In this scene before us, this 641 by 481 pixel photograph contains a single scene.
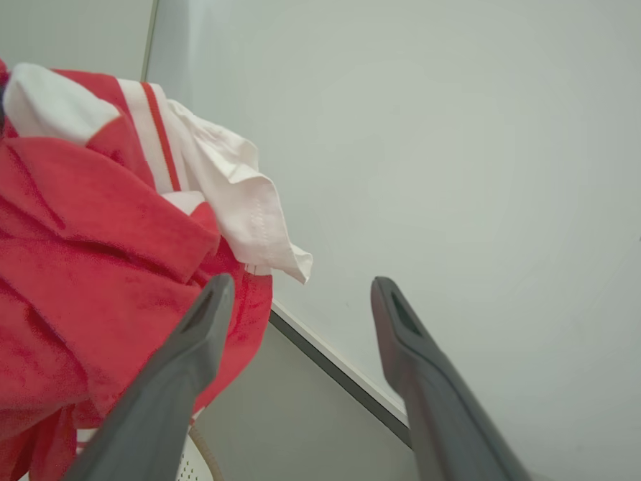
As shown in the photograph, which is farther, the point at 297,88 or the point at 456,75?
the point at 297,88

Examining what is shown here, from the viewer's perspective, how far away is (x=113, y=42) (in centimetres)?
71.1

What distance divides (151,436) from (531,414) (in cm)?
73.8

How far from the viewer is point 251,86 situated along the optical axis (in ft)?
2.923

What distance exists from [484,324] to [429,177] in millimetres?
289

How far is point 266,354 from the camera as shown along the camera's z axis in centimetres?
87.7

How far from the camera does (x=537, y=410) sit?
23.73 inches

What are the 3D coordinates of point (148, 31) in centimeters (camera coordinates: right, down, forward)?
(-37.2, -45.0, 75.6)

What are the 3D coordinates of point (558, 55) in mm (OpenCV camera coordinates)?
(349, -273, 530)

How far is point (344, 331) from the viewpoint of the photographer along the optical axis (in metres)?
0.829

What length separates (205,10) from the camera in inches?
32.18

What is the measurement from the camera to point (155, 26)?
78.7cm

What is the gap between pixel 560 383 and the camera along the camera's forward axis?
0.579 meters

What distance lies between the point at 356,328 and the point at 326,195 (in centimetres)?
31.4

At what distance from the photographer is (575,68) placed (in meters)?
0.519

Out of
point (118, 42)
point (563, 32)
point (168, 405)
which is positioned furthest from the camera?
point (118, 42)

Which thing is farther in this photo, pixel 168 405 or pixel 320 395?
pixel 320 395

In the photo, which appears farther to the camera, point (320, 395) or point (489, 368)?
point (320, 395)

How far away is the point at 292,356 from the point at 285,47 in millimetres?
749

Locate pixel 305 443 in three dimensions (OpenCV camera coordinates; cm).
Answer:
(-3.2, 42.2, 70.0)

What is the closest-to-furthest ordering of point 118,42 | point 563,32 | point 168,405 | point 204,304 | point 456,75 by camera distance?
point 168,405
point 204,304
point 563,32
point 456,75
point 118,42

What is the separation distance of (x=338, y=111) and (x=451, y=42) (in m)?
0.243

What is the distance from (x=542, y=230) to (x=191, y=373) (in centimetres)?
62.7
